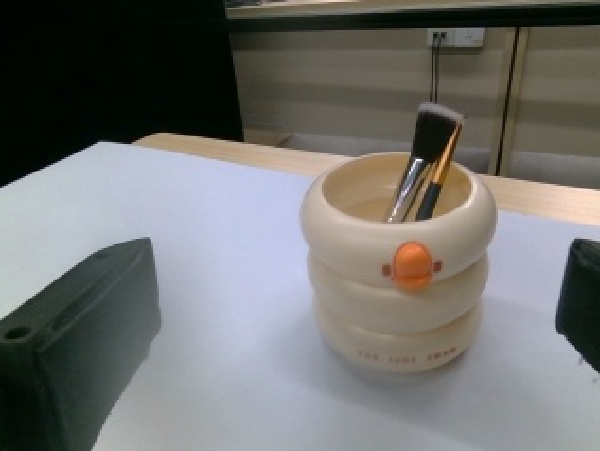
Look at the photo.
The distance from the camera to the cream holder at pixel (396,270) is 18.0 centimetres.
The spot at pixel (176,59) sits 116.4 centimetres from the camera.
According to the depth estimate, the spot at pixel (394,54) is 138.5 centimetres from the camera.
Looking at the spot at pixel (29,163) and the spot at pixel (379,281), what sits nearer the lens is the spot at pixel (379,281).
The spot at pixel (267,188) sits 44.2 centimetres from the camera.
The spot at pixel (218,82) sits 131.7 centimetres from the camera.
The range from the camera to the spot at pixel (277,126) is 177.8 centimetres.
